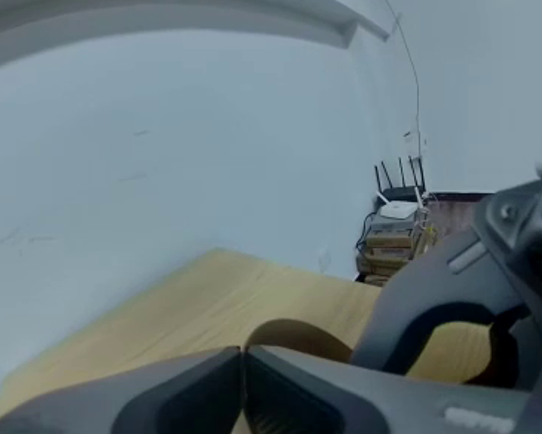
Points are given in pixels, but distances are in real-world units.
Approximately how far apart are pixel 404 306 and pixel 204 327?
0.849 feet

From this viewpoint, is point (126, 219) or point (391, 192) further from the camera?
point (391, 192)

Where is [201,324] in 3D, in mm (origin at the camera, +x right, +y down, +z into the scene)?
(-94, 150, 280)

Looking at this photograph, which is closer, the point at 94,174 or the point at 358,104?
the point at 94,174

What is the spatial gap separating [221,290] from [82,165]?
36.3cm

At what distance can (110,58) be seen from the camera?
0.361 meters

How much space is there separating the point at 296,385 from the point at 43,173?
19.74 inches

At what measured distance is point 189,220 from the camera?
1.641ft

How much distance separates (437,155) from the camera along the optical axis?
1.523 m

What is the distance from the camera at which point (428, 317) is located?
87 millimetres

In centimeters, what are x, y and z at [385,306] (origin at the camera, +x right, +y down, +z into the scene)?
(6.0, 4.5, 10.8)

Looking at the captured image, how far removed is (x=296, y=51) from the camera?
0.785m

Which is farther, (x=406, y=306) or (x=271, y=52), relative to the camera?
(x=271, y=52)

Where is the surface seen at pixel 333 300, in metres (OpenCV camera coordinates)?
(0.078, 0.101, 0.264)

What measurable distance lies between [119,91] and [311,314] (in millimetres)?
551

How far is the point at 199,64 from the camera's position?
51.3cm

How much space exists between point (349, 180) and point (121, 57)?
95.4cm

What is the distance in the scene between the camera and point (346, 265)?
1.034 m

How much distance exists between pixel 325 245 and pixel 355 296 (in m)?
0.644

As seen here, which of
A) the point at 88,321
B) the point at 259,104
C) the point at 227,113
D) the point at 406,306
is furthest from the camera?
the point at 259,104

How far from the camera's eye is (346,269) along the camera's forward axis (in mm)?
1037

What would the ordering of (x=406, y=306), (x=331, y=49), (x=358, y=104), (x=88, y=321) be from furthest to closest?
1. (x=358, y=104)
2. (x=331, y=49)
3. (x=88, y=321)
4. (x=406, y=306)

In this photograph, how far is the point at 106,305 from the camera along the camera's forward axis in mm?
362
